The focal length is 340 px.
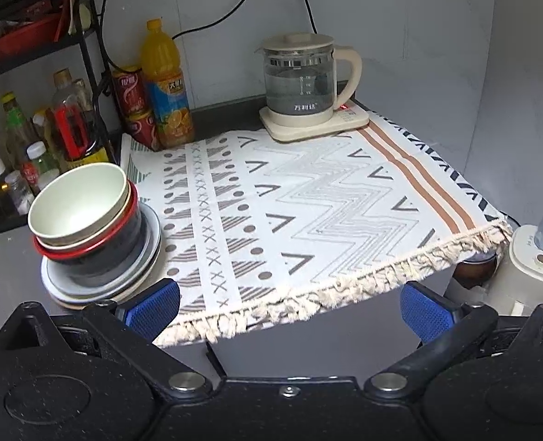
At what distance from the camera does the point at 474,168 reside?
115.1 centimetres

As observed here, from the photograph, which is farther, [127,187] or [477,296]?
[477,296]

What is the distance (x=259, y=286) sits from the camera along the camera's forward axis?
1.391 feet

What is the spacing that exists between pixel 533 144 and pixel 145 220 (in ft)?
3.63

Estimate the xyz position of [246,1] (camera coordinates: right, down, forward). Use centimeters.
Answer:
(-6.0, -46.5, 62.2)

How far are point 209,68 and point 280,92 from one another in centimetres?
19.2

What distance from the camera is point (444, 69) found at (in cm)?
88.4

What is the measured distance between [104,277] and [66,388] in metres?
0.38

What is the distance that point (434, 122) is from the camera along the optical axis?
3.306 ft

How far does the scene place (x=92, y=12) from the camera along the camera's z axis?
509 millimetres

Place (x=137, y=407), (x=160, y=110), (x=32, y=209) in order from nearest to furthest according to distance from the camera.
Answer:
(x=137, y=407), (x=32, y=209), (x=160, y=110)

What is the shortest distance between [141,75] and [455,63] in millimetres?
905

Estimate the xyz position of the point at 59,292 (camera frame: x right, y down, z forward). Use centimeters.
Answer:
(-28.7, 10.0, 39.3)

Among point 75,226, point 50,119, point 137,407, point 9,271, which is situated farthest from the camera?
point 50,119

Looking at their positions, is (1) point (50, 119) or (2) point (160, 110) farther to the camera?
(2) point (160, 110)

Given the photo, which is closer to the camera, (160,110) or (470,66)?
(160,110)

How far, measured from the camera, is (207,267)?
449 millimetres

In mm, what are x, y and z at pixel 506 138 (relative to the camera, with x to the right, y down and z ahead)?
(802, -270, 948)

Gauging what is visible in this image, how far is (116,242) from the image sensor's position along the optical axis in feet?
1.25

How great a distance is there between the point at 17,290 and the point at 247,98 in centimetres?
63.6

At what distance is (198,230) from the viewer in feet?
1.65

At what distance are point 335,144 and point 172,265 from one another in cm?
39.3

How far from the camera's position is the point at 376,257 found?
445 mm
